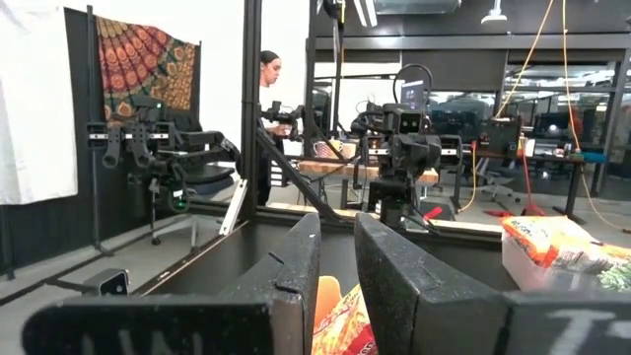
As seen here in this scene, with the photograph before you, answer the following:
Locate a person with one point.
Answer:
(265, 105)

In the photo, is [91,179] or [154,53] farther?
[154,53]

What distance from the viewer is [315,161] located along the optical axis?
1878mm

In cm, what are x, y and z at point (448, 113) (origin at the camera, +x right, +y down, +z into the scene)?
(175.6, -79.6, 417.1)

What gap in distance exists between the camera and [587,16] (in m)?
3.781

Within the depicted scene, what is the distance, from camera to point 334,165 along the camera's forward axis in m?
1.815

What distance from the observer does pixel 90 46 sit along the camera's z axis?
2.307 meters

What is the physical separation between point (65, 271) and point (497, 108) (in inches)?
183.87

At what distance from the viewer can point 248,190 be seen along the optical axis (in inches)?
31.44

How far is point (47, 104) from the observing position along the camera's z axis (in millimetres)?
2126

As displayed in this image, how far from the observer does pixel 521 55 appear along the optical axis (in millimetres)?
3950

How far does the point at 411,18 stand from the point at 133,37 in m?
3.289

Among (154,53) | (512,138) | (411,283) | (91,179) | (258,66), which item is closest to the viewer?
(411,283)

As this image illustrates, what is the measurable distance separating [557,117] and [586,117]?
13.08 inches

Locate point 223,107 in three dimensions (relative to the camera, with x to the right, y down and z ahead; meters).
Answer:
(-0.965, -0.715, 3.425)

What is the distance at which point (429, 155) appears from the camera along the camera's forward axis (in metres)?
0.544

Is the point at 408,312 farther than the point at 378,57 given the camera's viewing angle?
No

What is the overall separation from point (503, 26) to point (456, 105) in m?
1.077
